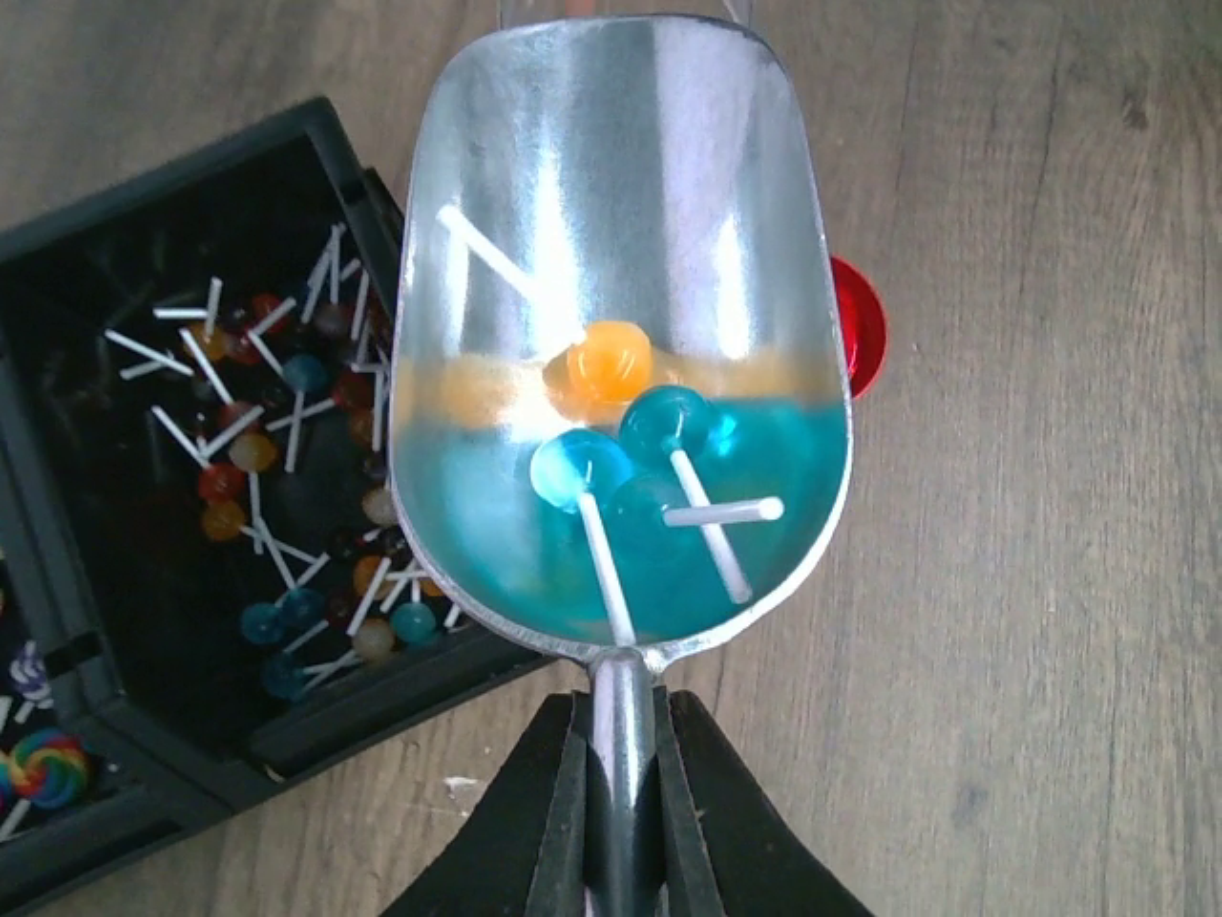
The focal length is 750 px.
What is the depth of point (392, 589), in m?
0.262
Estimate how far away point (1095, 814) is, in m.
0.252
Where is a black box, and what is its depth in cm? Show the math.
Pixel: (128, 600)
Endpoints: (86, 201), (272, 791)
Span in the image = sqrt((272 - 86)^2 + (791 - 201)^2) = 619 px
Physical span ≈ 18.3 cm
Distance from the camera = focal length * physical span / span in the image = 750 * 18.3 / 619 = 22.2 cm
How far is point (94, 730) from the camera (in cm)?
19.3
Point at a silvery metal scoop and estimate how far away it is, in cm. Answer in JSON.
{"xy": [613, 180], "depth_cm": 12.1}
